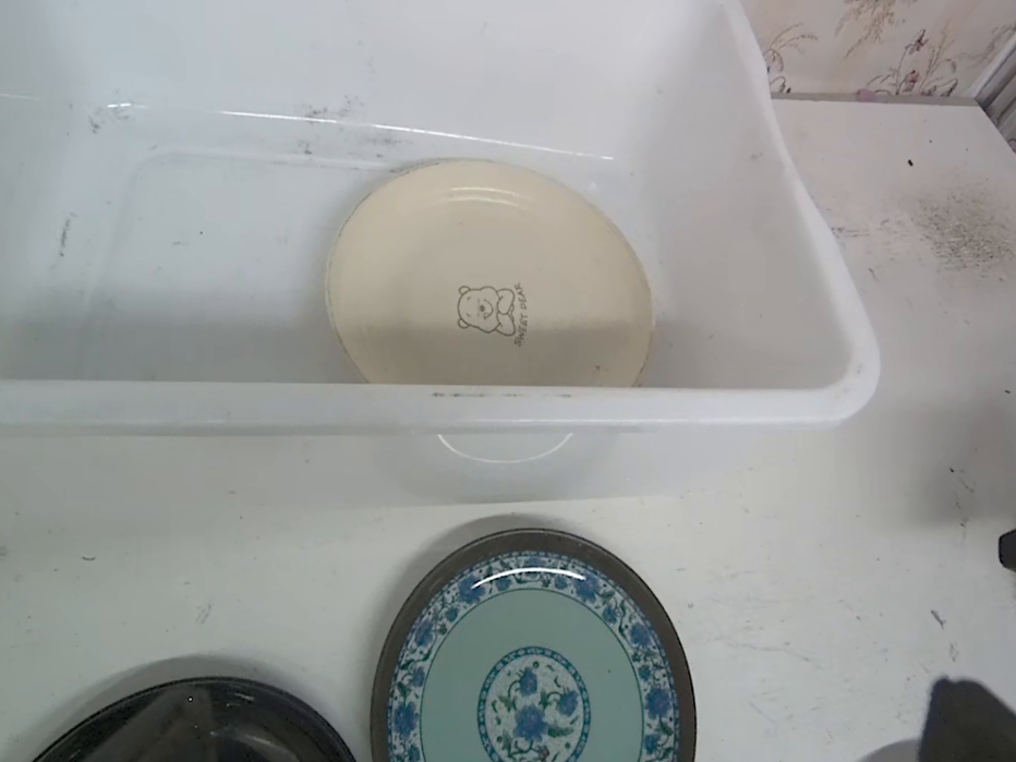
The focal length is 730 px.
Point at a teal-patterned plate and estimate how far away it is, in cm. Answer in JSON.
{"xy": [534, 715], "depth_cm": 34.3}
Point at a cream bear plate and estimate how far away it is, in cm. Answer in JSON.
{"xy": [483, 275], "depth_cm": 45.4}
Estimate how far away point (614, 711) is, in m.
0.353
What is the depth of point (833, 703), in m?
0.387
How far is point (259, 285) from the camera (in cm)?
43.1
